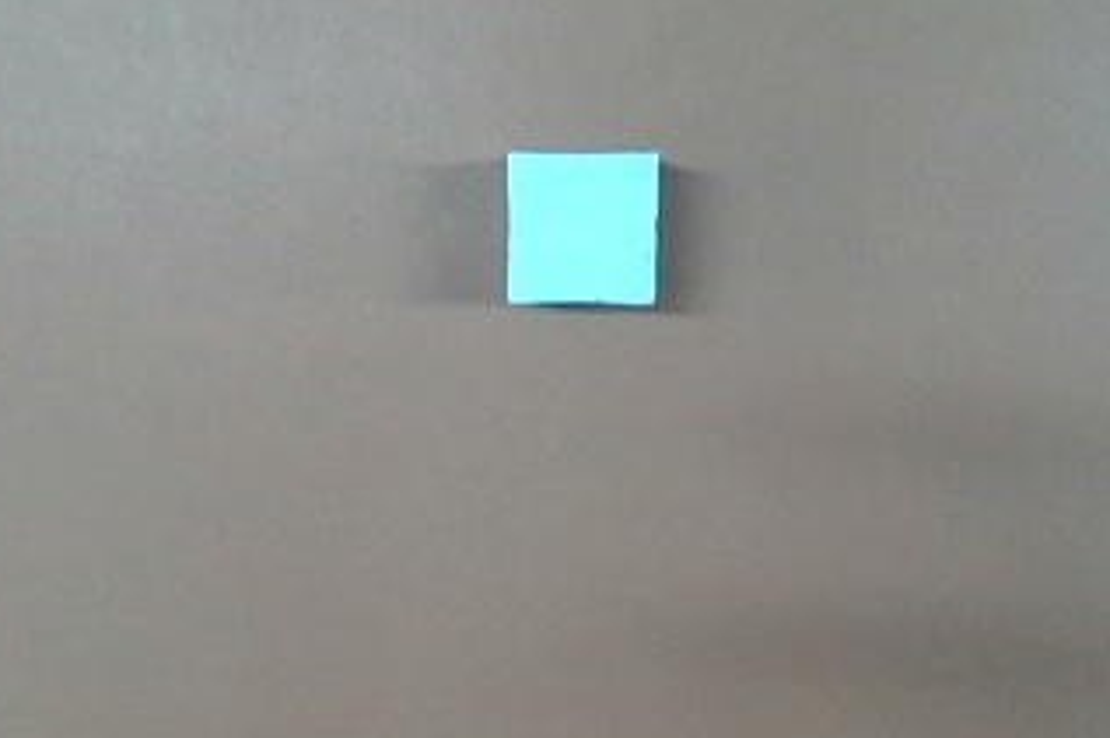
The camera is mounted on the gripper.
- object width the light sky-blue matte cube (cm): 5.8
